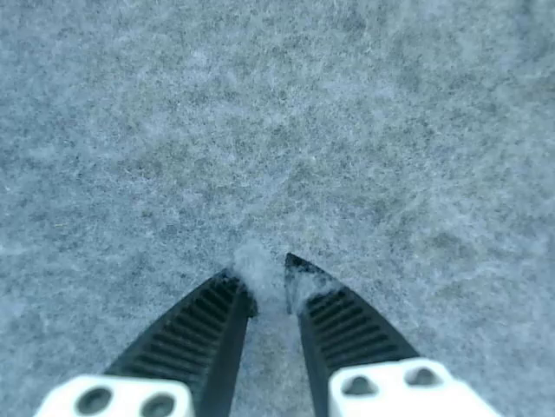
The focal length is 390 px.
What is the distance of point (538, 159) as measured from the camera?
129mm

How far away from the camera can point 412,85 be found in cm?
13.4

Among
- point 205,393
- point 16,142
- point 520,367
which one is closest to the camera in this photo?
point 205,393

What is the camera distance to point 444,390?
7.2cm

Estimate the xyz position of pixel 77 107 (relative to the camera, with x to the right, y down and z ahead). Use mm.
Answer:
(-74, -37, 145)

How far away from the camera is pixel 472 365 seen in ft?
0.417

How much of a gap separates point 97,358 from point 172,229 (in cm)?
5.2

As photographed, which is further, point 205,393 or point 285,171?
point 285,171

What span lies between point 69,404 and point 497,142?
13.8 cm

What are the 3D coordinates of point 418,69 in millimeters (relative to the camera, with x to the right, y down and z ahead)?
(48, -47, 134)

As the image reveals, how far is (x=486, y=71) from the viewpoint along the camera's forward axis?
13.2 cm

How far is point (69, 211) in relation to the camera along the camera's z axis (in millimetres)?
143

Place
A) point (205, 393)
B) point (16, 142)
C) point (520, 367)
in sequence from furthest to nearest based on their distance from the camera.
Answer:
1. point (16, 142)
2. point (520, 367)
3. point (205, 393)

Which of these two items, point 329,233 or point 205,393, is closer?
point 205,393

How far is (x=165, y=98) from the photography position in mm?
142

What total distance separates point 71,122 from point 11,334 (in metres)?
0.080

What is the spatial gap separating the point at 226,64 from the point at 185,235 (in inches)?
2.48

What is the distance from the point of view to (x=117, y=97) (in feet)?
0.472

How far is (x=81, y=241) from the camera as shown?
142 millimetres

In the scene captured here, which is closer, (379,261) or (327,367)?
(327,367)

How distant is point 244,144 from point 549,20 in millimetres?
112

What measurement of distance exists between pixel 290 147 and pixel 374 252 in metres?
0.046

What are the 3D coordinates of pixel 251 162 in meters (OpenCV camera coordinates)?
(-0.009, -0.016, 0.138)
